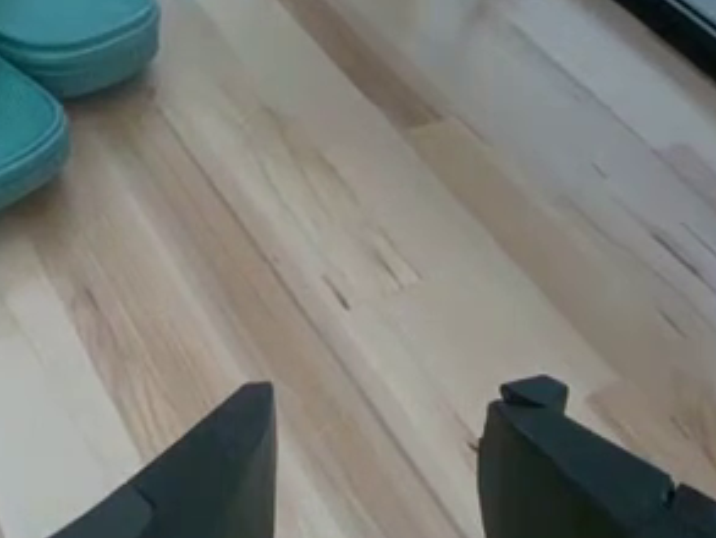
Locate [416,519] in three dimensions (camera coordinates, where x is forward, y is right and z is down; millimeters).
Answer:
(250, 18, 79)

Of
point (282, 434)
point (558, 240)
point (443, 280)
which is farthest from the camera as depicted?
point (558, 240)

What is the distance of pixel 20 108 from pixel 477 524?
214 millimetres

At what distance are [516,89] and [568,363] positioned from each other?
6.95 inches

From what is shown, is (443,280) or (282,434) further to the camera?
(443,280)

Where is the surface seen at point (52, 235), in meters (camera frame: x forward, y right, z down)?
(0.283, -0.112, -0.012)

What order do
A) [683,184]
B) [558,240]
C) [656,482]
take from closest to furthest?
[656,482]
[558,240]
[683,184]

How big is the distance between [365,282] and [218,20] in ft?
0.57

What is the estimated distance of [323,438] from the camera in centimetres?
26.0

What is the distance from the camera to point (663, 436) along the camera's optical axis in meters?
0.30

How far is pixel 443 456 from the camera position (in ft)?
0.88

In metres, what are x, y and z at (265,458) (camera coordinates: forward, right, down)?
(0.087, -0.010, 0.021)

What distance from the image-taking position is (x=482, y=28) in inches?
18.24

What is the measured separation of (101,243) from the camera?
0.942ft

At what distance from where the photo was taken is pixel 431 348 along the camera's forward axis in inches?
11.70

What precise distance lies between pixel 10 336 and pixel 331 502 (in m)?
0.12

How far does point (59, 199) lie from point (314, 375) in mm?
119

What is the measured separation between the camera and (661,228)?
383 mm

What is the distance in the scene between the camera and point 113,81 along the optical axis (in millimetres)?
325

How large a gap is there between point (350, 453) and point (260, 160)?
140mm

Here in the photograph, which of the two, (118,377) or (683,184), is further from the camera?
(683,184)

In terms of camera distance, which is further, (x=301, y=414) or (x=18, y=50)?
(x=18, y=50)

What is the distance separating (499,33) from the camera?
0.46m
